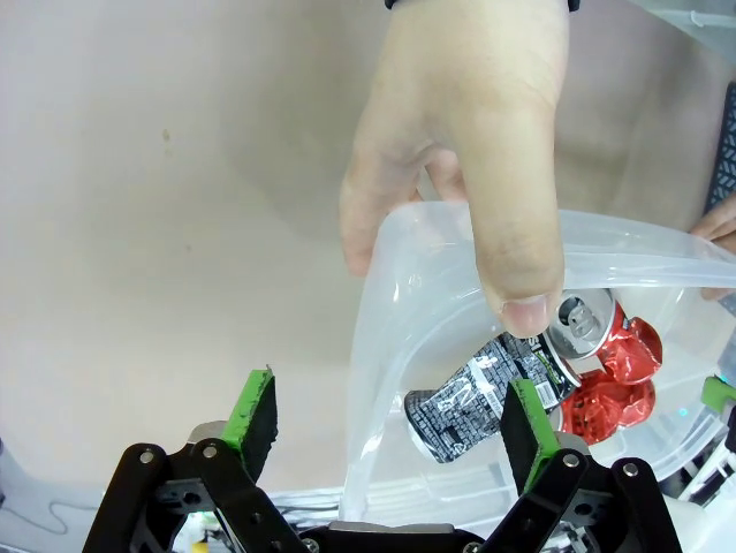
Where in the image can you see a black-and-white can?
(471, 391)

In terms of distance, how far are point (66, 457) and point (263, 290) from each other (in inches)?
14.51

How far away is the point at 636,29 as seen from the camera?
0.294 m

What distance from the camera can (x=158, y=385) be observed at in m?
0.371

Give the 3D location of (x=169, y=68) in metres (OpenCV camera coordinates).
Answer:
(-0.143, -0.151, 0.253)

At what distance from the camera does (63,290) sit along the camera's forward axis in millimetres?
307

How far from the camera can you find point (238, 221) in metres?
0.317

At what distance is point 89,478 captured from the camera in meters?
0.417

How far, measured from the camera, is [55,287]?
304 mm

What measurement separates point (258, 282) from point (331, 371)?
11.9cm

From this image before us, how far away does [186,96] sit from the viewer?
26.5cm

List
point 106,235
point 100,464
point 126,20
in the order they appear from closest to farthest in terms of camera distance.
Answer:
1. point 126,20
2. point 106,235
3. point 100,464

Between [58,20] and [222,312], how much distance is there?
0.289 m

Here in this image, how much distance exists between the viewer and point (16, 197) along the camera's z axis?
26.1 cm

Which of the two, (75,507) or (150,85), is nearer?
(150,85)

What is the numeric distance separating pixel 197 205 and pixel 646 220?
0.457 meters

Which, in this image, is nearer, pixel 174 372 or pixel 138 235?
pixel 138 235

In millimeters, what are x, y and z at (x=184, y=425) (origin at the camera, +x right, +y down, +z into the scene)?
(-197, 160, 400)
